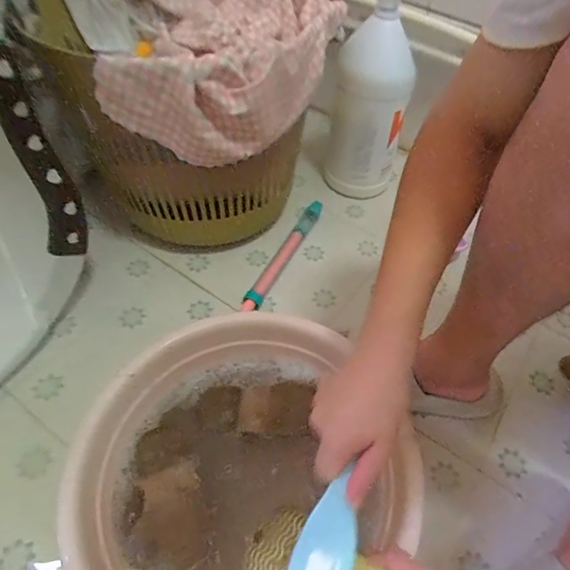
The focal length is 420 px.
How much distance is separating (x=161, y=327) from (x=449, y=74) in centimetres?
76.4

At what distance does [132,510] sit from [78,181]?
448 millimetres

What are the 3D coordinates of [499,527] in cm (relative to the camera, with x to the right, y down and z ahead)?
(27.6, 31.1, 50.5)

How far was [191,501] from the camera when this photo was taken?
0.456 meters

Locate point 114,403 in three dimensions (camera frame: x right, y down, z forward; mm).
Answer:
(-183, 129, 465)

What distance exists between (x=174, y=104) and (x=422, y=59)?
1.785ft

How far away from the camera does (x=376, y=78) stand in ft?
2.302

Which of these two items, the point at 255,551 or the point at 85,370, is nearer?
the point at 255,551

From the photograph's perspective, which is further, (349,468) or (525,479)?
(525,479)

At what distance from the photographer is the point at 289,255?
2.507 ft

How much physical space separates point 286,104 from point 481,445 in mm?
542

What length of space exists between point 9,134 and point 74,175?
11.7 cm

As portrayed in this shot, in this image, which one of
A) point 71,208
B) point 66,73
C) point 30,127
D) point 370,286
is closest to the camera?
point 66,73

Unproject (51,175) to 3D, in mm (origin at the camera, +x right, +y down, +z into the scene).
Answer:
(-294, -139, 560)

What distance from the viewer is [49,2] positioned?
23.76 inches

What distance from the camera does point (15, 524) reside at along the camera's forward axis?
52.0cm

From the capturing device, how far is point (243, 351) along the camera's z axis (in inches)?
21.64

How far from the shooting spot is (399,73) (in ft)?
2.295

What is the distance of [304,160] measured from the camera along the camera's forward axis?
893mm

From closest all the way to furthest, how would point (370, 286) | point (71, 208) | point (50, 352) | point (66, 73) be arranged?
1. point (66, 73)
2. point (71, 208)
3. point (50, 352)
4. point (370, 286)

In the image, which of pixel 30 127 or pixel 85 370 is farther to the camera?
pixel 85 370

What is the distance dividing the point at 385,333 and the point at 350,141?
0.549 m

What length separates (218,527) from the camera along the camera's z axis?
1.452 feet
